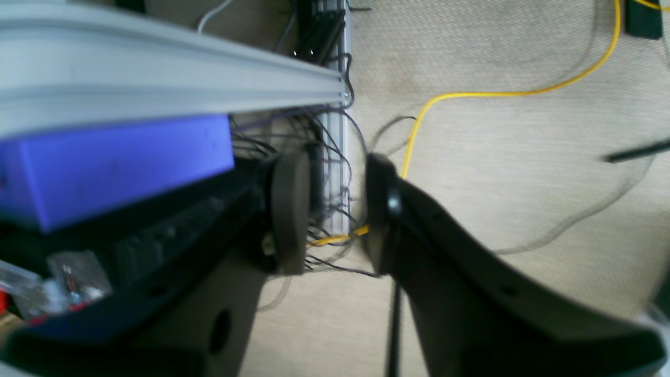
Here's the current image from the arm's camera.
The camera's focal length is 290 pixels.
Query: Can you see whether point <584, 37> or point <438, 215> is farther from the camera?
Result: point <584, 37>
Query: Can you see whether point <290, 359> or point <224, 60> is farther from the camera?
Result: point <290, 359>
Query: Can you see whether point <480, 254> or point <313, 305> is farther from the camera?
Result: point <313, 305>
